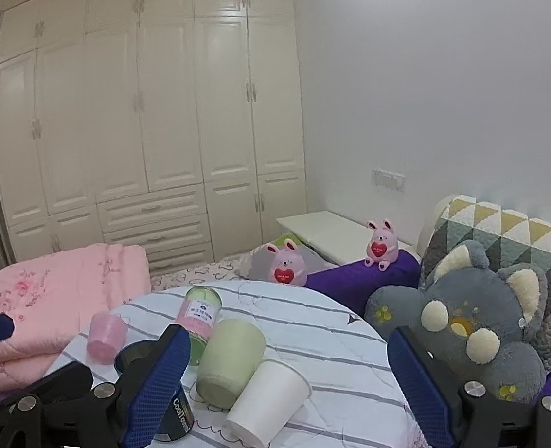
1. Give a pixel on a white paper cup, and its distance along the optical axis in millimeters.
[269, 404], 267 mm
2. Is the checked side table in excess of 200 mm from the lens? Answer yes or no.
I can't find the checked side table in this picture.
